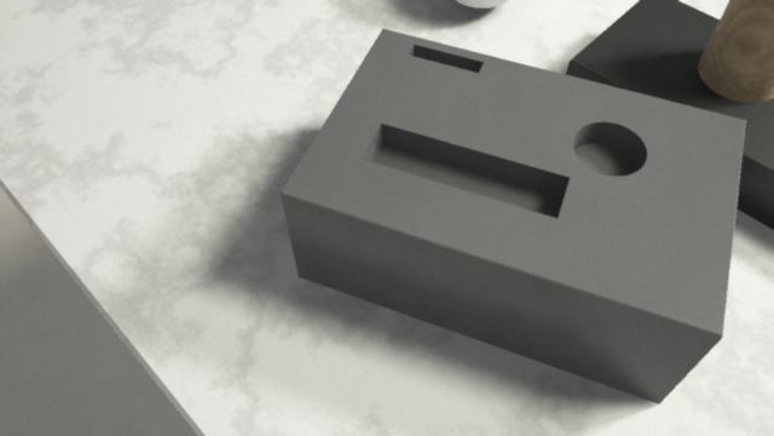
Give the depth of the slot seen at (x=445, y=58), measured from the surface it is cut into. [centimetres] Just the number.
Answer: 0.6
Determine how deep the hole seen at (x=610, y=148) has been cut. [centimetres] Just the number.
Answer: 1.2
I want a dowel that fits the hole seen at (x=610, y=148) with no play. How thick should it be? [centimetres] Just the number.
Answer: 2.8
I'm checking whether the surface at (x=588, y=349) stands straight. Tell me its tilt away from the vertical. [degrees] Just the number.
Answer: 0
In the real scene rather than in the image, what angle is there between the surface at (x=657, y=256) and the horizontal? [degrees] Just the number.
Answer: 0
